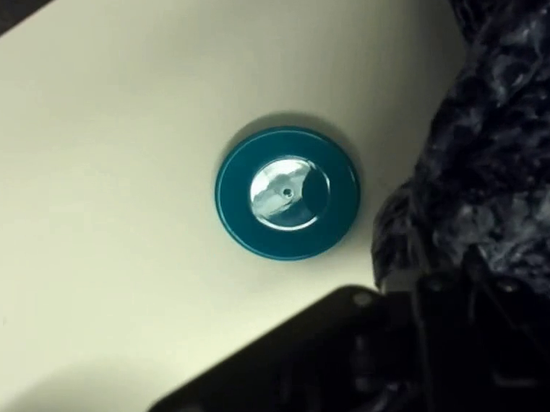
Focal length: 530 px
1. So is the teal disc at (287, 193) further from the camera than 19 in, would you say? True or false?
false
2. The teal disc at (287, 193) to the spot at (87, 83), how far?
5.9 in
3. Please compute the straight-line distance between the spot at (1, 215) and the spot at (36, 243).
1.2 in
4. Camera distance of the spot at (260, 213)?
14.8 in
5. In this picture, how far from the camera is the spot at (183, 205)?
15.1 in
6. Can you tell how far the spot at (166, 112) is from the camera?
14.4 in
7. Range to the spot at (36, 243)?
15.8 in
